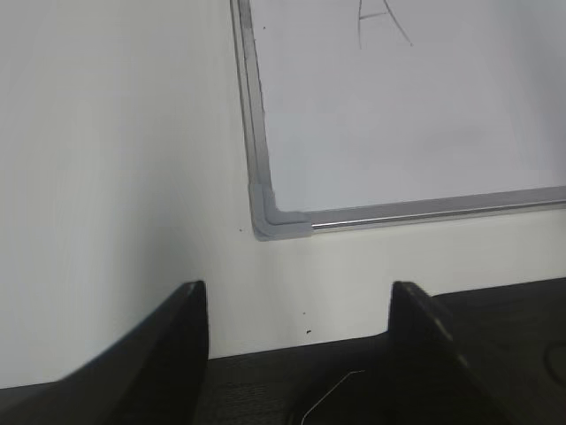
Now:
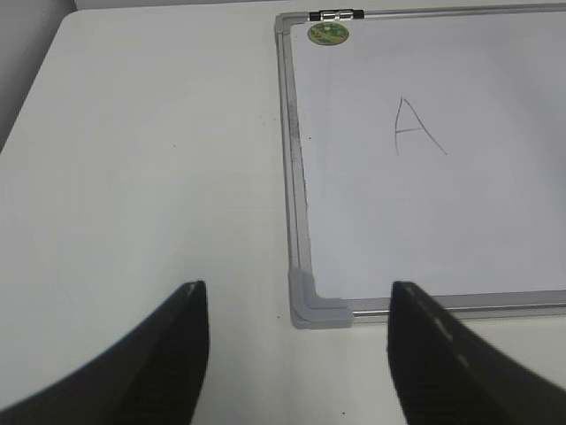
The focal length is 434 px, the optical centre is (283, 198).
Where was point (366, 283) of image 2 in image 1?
[325, 195]
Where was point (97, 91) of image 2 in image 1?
out of view
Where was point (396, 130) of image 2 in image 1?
[360, 16]
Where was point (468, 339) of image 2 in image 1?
on the gripper
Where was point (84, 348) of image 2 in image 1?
[50, 275]
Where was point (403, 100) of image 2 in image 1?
out of view
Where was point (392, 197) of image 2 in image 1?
[352, 99]
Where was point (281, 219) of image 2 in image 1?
[238, 128]
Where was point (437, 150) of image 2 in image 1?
[402, 40]
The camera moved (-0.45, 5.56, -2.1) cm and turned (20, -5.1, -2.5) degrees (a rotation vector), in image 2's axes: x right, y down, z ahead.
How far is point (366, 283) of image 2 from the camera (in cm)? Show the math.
In image 1: (325, 195)
Lens distortion: small
With the camera's turn undone = (325, 195) rotated by (-20, 5.1, 2.5) degrees = (365, 357)
Parallax in y = 357 - 283 = 74 px
Pixels from centre = 357 - 198 = 159 px
Depth = (focal length * move down - pixels from centre * move ahead) / parallax = (434 * 5.56 - 159 * (-2.1)) / 74 = (2413.04 - (-333.9)) / 74 = 2746.94 / 74 = 37.1 cm
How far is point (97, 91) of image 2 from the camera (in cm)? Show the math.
In image 1: out of view, so can't triangulate
Depth: about 54.4 cm
